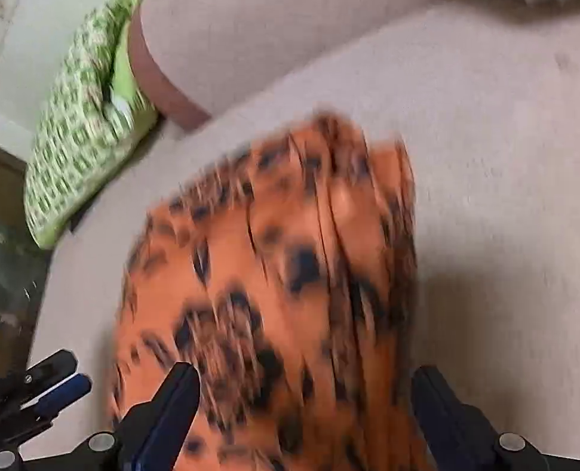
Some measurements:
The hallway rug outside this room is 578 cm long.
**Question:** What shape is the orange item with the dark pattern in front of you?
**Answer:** It is roughly rectangular with soft, rounded edges.

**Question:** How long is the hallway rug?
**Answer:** 578 cm

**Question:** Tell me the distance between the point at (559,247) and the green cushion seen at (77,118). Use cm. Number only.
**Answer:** 64.6

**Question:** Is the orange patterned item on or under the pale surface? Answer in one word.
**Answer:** On

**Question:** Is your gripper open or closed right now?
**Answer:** It is open.

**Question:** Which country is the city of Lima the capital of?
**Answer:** Peru

